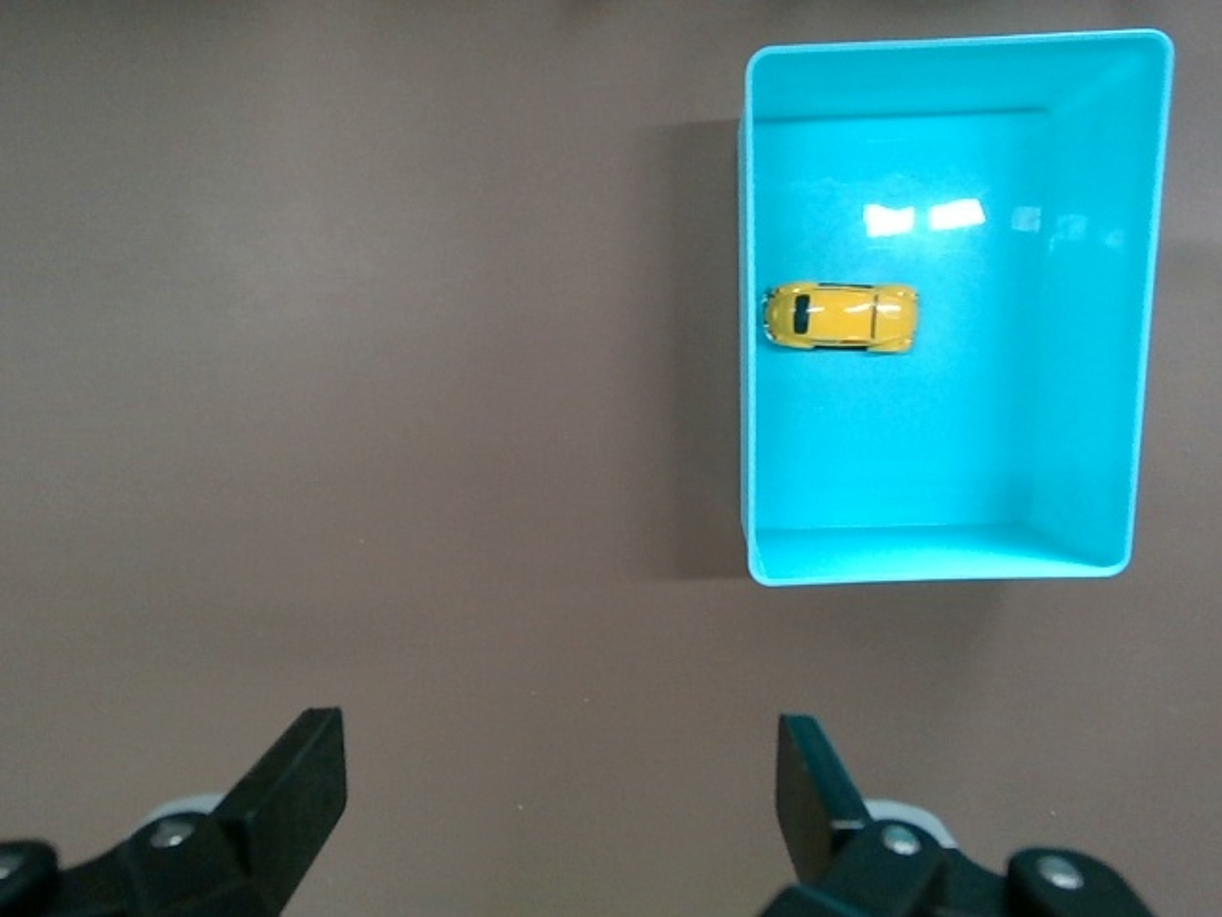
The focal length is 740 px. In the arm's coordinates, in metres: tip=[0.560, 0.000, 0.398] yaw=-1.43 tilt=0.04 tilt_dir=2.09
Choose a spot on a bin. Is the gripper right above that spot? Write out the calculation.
Bin: pixel (1144, 308)
Going straight down, the gripper lands at: (615, 470)
Offset right in the picture ≈ 0.303 m
Offset up in the picture ≈ 0.109 m
Picture right, in the arm's axes = (cos(yaw), sin(yaw)) = (cos(-1.43), sin(-1.43)) = (0.140, -0.990)
Picture up, in the arm's axes = (-sin(yaw), cos(yaw)) = (0.990, 0.140)
Move = offset right × picture right + offset up × picture up = 0.303 × (0.140, -0.990) + 0.109 × (0.990, 0.140) = (0.150, -0.285) m
Goal = tip + move = (0.560, 0.000) + (0.150, -0.285) = (0.710, -0.285) m
Distance to move = √(0.150² + (-0.285)²) = 0.322 m
Lined up (within 0.02 m)? 0.322 ≥ 0.02, so no
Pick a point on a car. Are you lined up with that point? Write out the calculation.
Car: pixel (841, 316)
Going straight down, the gripper lands at: (615, 470)
Offset right in the picture ≈ 0.157 m
Offset up in the picture ≈ 0.111 m
Picture right, in the arm's axes = (cos(yaw), sin(yaw)) = (cos(-1.43), sin(-1.43)) = (0.140, -0.990)
Picture up, in the arm's axes = (-sin(yaw), cos(yaw)) = (0.990, 0.140)
Move = offset right × picture right + offset up × picture up = 0.157 × (0.140, -0.990) + 0.111 × (0.990, 0.140) = (0.132, -0.140) m
Goal = tip + move = (0.560, 0.000) + (0.132, -0.140) = (0.692, -0.140) m
Distance to move = √(0.132² + (-0.140)²) = 0.192 m
Lined up (within 0.02 m)? 0.192 ≥ 0.02, so no
